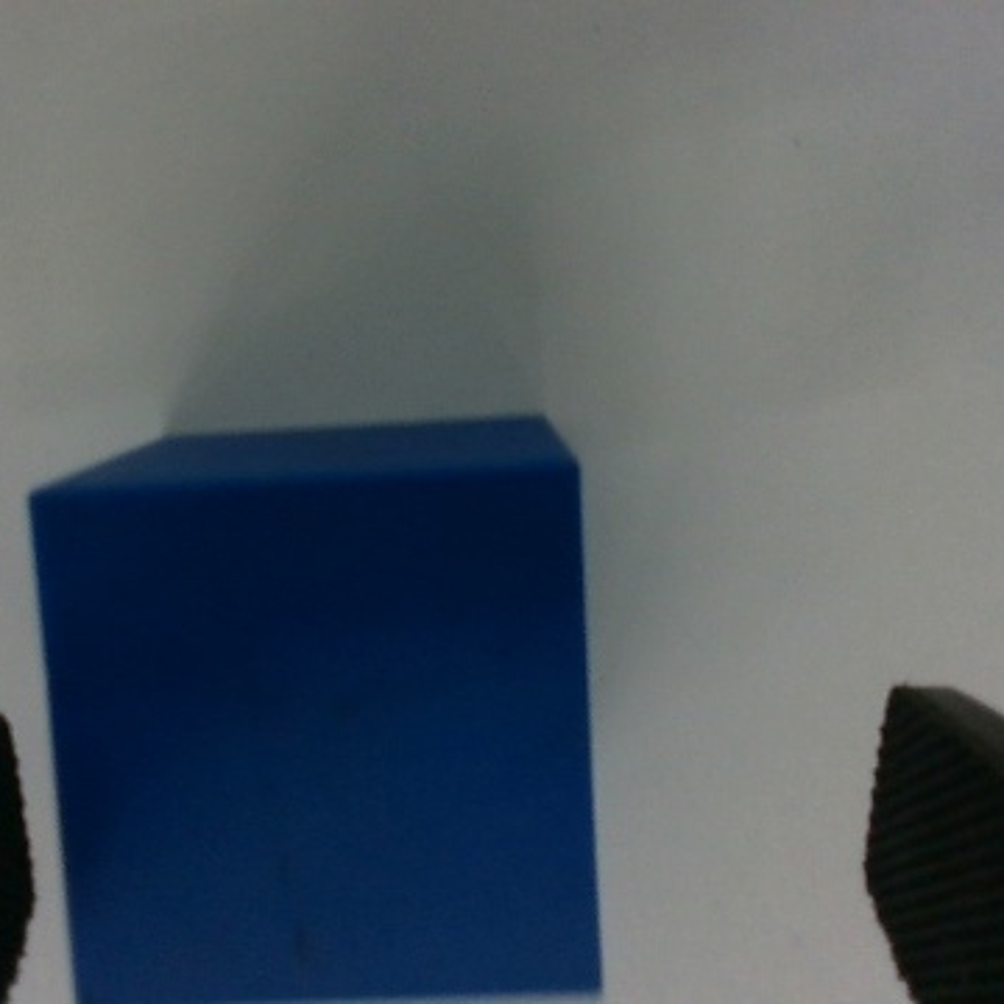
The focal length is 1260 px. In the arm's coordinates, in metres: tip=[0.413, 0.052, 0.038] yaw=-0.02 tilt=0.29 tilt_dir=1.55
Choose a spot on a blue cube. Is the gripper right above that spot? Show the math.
Blue cube: at (313, 706)
Going straight down, the gripper lands at: (461, 829)
Gap right in the picture ≈ -0.014 m
Gap up in the picture ≈ 0.013 m
Picture right, in the arm's axes = (cos(yaw), sin(yaw)) = (cos(-0.02), sin(-0.02)) = (1.000, -0.020)
Picture up, in the arm's axes = (-sin(yaw), cos(yaw)) = (0.020, 1.000)
Move = gap right · picture right + gap up · picture up = -0.014 · (1.000, -0.020) + 0.013 · (0.020, 1.000) = (-0.014, 0.013) m
Goal = tip + move = (0.413, 0.052) + (-0.014, 0.013) = (0.399, 0.065) m
Length of the move = √((-0.014)² + 0.013²) = 0.019 m
Lined up (within 0.02 m)? 0.019 < 0.02, so yes
